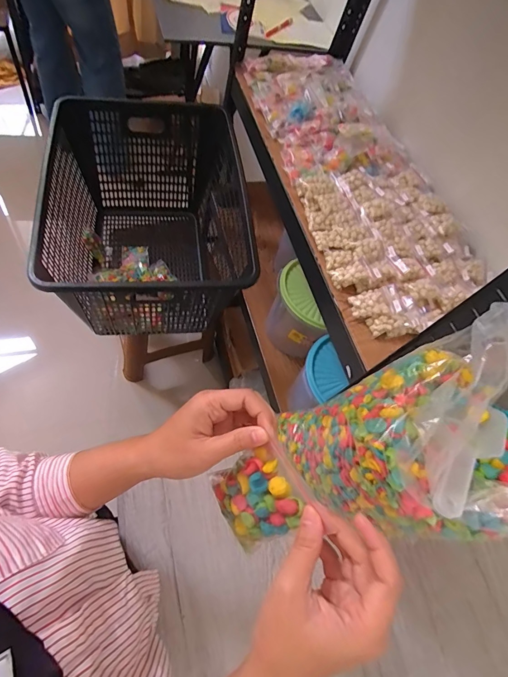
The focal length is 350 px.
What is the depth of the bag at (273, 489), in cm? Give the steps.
Edges: (226, 521), (300, 474)
Real span ~ 7.0 cm
Span in pixels = sqrt((300 - 226)**2 + (521 - 474)**2) = 88 px
Depth = focal length * real span / span in pixels = 350 * 7.0 / 88 = 27.8 cm
